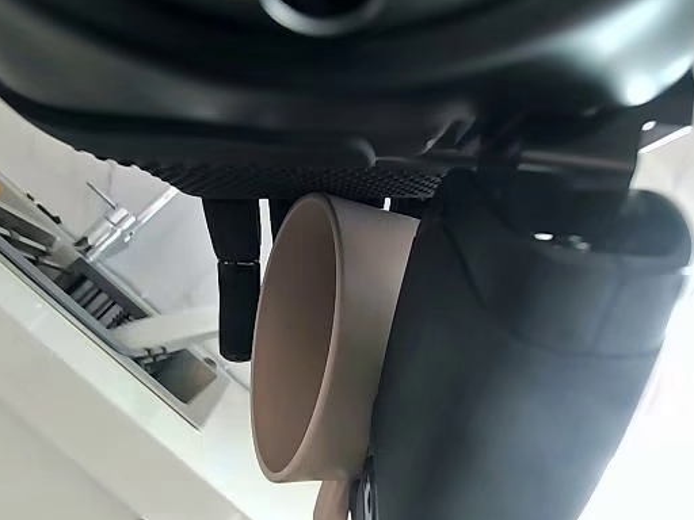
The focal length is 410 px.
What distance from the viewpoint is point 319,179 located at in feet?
0.327

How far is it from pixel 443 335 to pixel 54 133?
66 millimetres

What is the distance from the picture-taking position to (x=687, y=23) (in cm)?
4.4

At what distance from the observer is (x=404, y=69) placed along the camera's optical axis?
48 mm

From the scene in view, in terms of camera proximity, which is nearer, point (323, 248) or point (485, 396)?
point (485, 396)

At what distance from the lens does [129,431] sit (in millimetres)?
267

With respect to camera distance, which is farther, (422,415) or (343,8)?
(422,415)

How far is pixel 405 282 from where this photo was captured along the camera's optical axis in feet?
0.247

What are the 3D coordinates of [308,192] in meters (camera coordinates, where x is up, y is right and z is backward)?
(0.018, -0.010, -0.109)

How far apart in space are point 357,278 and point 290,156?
0.034m

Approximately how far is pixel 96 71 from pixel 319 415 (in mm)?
71

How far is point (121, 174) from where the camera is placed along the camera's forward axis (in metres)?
0.812

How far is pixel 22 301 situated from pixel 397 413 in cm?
32.8

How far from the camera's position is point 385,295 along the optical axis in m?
0.089

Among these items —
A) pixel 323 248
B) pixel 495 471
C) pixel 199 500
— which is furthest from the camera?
pixel 199 500

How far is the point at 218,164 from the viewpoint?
0.073m

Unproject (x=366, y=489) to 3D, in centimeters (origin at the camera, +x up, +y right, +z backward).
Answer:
(-5.0, 0.4, -8.8)

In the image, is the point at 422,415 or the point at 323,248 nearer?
the point at 422,415

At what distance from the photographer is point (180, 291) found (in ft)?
2.649

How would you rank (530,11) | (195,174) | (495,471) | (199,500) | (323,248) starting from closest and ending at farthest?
(530,11), (495,471), (195,174), (323,248), (199,500)

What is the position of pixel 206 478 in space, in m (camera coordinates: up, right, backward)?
(-0.153, -0.098, -0.277)

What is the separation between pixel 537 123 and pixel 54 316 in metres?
0.370
